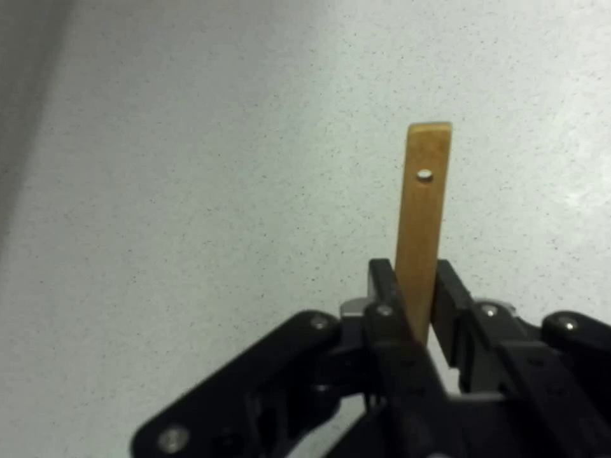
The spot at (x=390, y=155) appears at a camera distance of 39.0 cm.
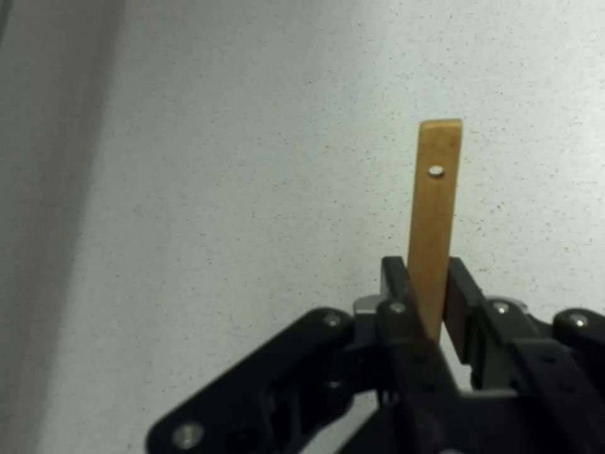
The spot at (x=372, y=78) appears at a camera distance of 42.6 cm.
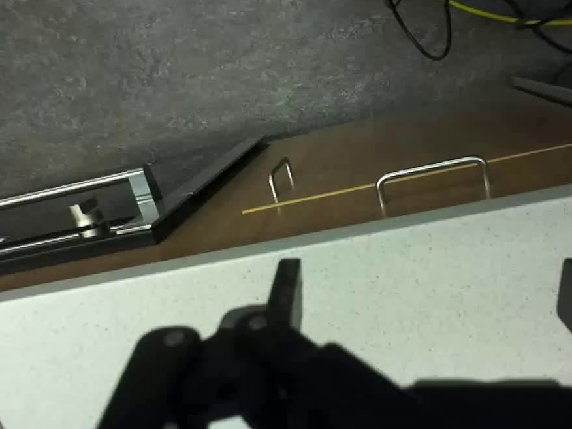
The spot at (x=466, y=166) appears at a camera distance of 51.7 cm.
